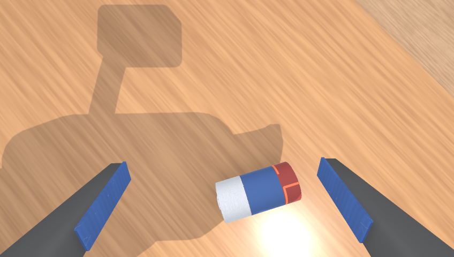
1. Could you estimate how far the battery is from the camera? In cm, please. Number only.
12.0
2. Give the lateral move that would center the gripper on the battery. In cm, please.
right by 2.0
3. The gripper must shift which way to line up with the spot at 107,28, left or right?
left
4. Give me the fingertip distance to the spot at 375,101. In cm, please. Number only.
13.3
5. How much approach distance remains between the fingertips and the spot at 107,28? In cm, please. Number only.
9.5
